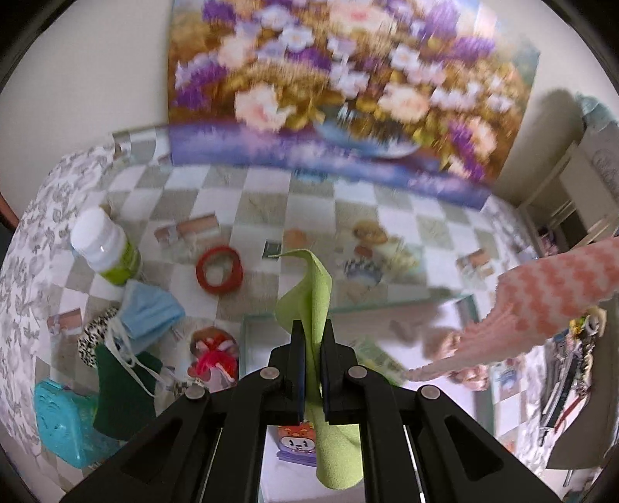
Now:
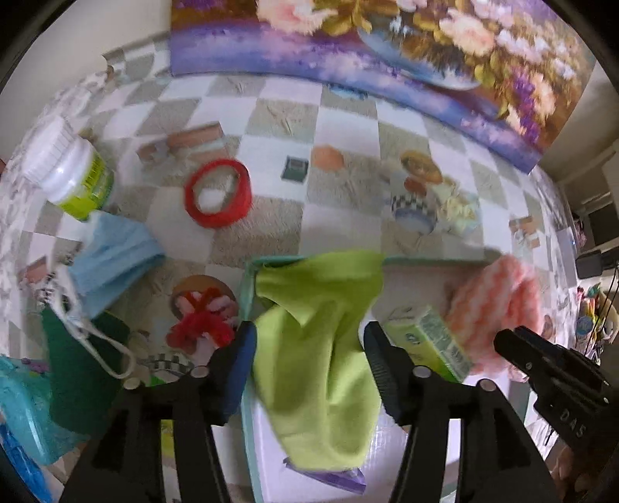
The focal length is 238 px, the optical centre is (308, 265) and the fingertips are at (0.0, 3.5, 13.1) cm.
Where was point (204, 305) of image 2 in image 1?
[215, 346]
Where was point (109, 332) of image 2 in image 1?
[148, 365]
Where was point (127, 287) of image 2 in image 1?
[159, 335]
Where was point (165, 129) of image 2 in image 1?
[173, 216]
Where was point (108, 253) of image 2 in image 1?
[147, 311]
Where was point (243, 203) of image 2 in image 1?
[237, 277]
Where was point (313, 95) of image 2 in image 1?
[284, 184]
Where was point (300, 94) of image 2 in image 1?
[273, 184]
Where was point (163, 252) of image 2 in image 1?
[184, 311]
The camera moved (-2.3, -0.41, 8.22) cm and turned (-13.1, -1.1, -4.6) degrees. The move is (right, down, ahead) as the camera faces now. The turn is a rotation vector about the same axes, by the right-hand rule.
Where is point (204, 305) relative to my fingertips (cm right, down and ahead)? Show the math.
Match in image 1: (215, 346)
Lens distortion: too large to triangulate
Depth by eye ≈ 14.0 cm
Right of the camera ≈ -6.6 cm
Down from the camera ≈ 2.5 cm
Offset = (right, down, depth) − fingertips = (-6.6, 2.5, 14.0) − (0.0, 3.5, 13.1) = (-6.6, -1.0, 0.9) cm
If I closed now, would that point be between the fingertips? no
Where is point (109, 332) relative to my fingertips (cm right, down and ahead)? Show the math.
Match in image 1: (148, 365)
Lens distortion: too large to triangulate
Depth by eye ≈ 11.1 cm
Right of the camera ≈ -13.2 cm
Down from the camera ≈ 4.4 cm
Offset = (right, down, depth) − fingertips = (-13.2, 4.4, 11.1) − (0.0, 3.5, 13.1) = (-13.2, 0.9, -2.0) cm
If I closed now, would that point be between the fingertips? no
